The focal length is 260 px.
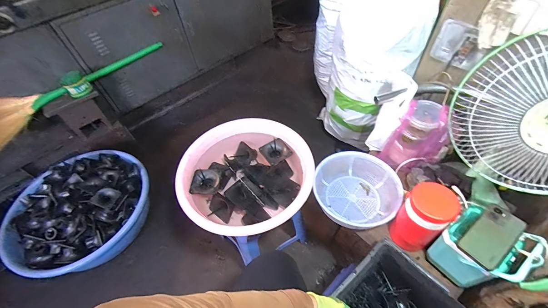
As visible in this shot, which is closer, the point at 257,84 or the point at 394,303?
the point at 394,303

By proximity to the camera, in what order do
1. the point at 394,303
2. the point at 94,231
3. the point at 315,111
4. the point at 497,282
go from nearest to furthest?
1. the point at 497,282
2. the point at 394,303
3. the point at 94,231
4. the point at 315,111

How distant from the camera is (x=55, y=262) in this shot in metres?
1.097

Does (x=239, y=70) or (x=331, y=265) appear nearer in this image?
(x=331, y=265)

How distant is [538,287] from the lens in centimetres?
42.4

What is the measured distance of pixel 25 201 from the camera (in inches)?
47.45

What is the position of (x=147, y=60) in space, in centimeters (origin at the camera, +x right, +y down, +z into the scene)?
(-78.1, -57.9, 159.3)

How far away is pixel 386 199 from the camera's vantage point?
84.3cm

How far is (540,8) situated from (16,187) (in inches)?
97.41

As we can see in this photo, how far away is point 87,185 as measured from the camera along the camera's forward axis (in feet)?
3.991

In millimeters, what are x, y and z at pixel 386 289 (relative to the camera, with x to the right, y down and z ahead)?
(334, 400, 763)

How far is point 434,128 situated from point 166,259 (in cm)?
126.2

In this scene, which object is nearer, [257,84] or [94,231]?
[94,231]

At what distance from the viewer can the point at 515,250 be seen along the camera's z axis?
1.876ft

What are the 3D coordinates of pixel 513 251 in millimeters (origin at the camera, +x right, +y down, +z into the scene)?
(531, 217, 573)

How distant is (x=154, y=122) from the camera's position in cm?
185.5

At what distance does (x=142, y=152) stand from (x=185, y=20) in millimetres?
953

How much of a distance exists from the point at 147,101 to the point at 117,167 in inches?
23.07

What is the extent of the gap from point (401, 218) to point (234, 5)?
5.631ft

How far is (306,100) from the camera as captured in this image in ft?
6.981

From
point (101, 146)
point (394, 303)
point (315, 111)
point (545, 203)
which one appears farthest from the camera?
point (315, 111)

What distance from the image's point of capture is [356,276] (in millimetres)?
663

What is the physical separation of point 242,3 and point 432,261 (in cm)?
184.4
